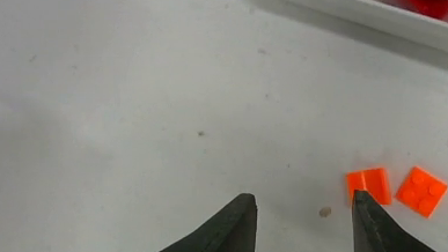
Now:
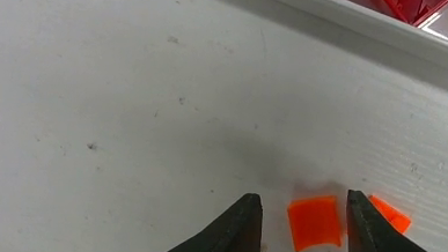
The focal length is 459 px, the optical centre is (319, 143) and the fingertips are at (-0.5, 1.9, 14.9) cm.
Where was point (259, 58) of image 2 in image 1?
[325, 61]
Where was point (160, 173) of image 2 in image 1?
[249, 153]
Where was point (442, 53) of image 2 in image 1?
out of view
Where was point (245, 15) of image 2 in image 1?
[316, 30]
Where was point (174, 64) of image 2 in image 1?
[262, 69]
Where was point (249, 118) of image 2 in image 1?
[317, 107]
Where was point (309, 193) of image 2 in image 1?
[364, 165]
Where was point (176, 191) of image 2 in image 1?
[261, 166]
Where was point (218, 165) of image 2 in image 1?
[293, 145]
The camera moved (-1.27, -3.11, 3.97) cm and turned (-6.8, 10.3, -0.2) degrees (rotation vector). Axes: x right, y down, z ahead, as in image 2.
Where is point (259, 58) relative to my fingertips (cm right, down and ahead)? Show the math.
Match in image 1: (325, 61)
Lens distortion: small
Corrected for the turn = (325, 61) rotated by (6.8, -10.3, 0.2) degrees = (241, 1)
Disparity in y = 1 - 58 = -57 px
Pixels from centre = 1 - 143 = -142 px
Depth = (focal length * move down - pixels from centre * move ahead) / disparity = (459 * (-3.11) - (-142) * 3.97) / (-57) = (-1427.49 - (-563.74)) / (-57) = -863.75 / (-57) = 15.2 cm
Right of the camera = (x - centre x) * depth / focal length = (259 - 319) * 15.2 / 459 = -2.0 cm
Down from the camera = (y - centre y) * depth / focal length = (58 - 143) * 15.2 / 459 = -2.8 cm
Offset = (right, down, depth) - fingertips = (-2.0, -2.8, 15.2) - (-0.5, 1.9, 14.9) = (-1.5, -4.7, 0.3) cm
Between the fingers? no
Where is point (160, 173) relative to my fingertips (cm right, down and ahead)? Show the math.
Match in image 1: (249, 153)
Lens distortion: small
Corrected for the turn = (249, 153) rotated by (6.8, -10.3, 0.2) degrees = (161, 97)
Disparity in y = 97 - 173 = -76 px
Pixels from centre = 97 - 143 = -46 px
Depth = (focal length * move down - pixels from centre * move ahead) / disparity = (459 * (-3.11) - (-46) * 3.97) / (-76) = (-1427.49 - (-182.62)) / (-76) = -1244.87 / (-76) = 16.4 cm
Right of the camera = (x - centre x) * depth / focal length = (160 - 319) * 16.4 / 459 = -5.7 cm
Down from the camera = (y - centre y) * depth / focal length = (173 - 143) * 16.4 / 459 = 1.1 cm
Offset = (right, down, depth) - fingertips = (-5.7, 1.1, 16.4) - (-0.5, 1.9, 14.9) = (-5.2, -0.8, 1.5) cm
Between the fingers? no
